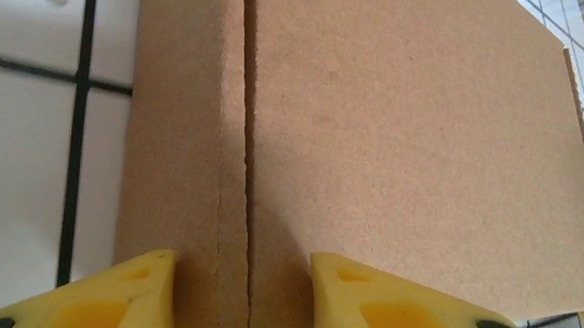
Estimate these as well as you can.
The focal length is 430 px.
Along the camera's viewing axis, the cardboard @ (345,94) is 12.5 cm out.
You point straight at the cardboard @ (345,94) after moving 3.0 cm to the right and 2.2 cm up.
